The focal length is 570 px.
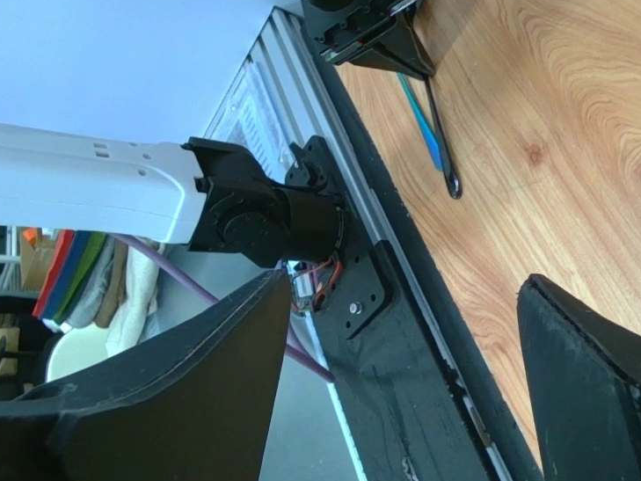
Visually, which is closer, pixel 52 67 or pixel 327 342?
pixel 327 342

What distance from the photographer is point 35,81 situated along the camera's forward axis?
27.07 inches

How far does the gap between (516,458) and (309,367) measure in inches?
8.72

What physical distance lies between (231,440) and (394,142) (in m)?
0.40

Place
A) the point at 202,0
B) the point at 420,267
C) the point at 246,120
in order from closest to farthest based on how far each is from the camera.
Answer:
the point at 420,267, the point at 202,0, the point at 246,120

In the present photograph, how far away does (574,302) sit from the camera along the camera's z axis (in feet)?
0.36

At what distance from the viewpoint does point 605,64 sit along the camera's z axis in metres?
0.32

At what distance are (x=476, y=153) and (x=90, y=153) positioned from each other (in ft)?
0.86

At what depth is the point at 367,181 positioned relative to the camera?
51.6 cm

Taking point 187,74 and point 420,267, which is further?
point 187,74

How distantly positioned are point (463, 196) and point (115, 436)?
1.226 ft

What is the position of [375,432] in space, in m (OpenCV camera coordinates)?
(0.046, 0.155, 0.464)

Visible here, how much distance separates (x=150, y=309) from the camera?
893mm

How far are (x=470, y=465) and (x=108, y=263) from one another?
688 mm

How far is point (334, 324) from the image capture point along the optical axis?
52.0cm

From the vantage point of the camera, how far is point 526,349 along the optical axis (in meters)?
0.13

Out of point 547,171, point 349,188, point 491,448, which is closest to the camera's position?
point 547,171

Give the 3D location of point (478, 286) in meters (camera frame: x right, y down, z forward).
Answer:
(0.113, 0.033, 0.394)

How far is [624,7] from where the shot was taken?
0.32 m

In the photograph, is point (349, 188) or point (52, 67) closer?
point (349, 188)

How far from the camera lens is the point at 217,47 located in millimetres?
711

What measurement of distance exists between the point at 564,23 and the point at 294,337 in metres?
0.36

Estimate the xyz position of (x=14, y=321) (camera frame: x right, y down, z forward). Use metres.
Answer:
(-2.001, 0.530, 4.095)
